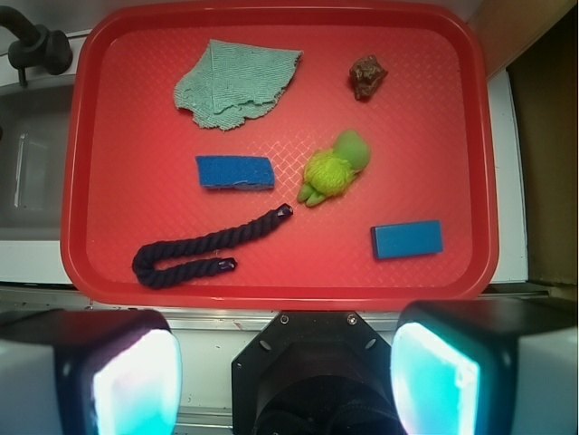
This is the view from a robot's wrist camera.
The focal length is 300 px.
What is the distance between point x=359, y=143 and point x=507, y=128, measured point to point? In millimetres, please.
176 mm

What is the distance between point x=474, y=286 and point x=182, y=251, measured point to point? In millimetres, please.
271 mm

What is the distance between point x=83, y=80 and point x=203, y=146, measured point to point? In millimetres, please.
138 mm

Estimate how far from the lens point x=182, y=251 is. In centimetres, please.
27.3 cm

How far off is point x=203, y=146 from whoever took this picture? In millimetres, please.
288 mm

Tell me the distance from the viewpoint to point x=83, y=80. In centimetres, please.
28.0 cm

